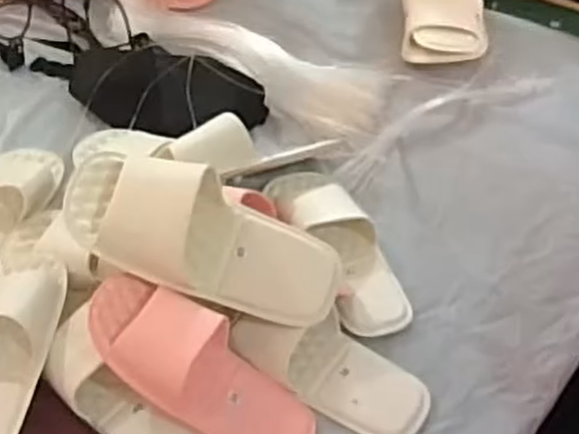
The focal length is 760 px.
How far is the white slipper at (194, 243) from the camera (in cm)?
72.2
